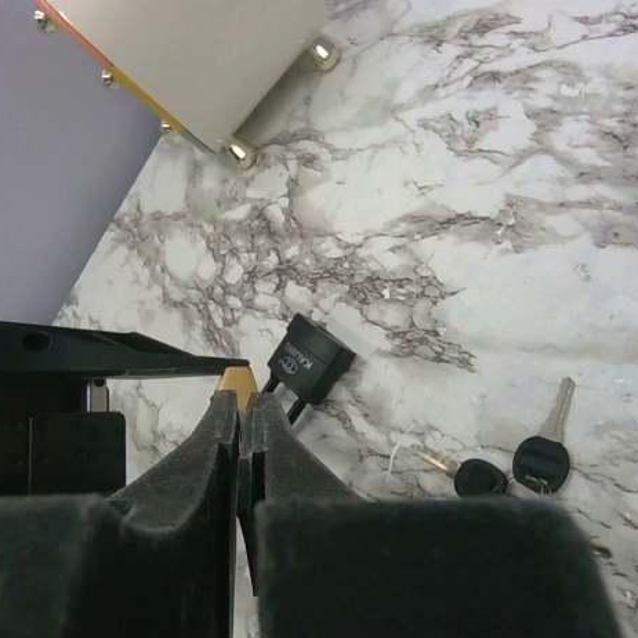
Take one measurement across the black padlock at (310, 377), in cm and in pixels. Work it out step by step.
Actual size ≈ 5.2 cm
Opposite edges: (276, 349), (329, 393)
Size in the image = √((329 − 276)² + (393 − 349)²) = 69 px
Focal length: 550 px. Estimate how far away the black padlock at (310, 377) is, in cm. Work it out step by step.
Distance = focal length × actual size / size in the image = 550 × 5.2 / 69 = 41.4 cm
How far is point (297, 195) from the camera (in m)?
0.50
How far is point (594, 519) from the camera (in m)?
0.26
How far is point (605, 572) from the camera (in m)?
0.25
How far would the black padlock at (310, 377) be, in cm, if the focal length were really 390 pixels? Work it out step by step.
Distance = focal length × actual size / size in the image = 390 × 5.2 / 69 = 29.4 cm
